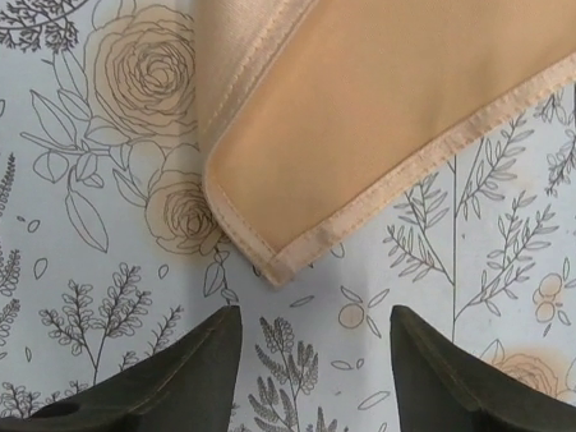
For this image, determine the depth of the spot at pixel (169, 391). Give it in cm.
8.3 centimeters or so.

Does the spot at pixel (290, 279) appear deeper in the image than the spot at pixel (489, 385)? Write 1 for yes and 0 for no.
1

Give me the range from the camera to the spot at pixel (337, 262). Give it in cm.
It's 16.9 centimeters away.

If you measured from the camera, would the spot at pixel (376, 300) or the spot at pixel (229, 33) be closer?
It's the spot at pixel (229, 33).

